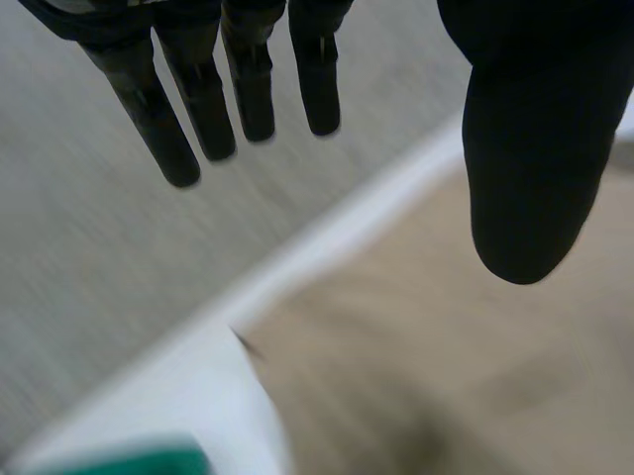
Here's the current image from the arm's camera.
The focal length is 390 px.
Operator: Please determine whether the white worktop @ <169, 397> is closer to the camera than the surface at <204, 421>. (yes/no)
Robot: no
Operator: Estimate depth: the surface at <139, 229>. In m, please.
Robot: 0.637 m
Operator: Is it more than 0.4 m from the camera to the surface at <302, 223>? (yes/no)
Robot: yes
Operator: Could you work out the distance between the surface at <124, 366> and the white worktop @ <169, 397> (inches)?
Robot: 9.0 in
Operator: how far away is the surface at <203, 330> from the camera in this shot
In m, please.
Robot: 0.594 m
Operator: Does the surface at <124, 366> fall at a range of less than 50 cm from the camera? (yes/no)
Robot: no
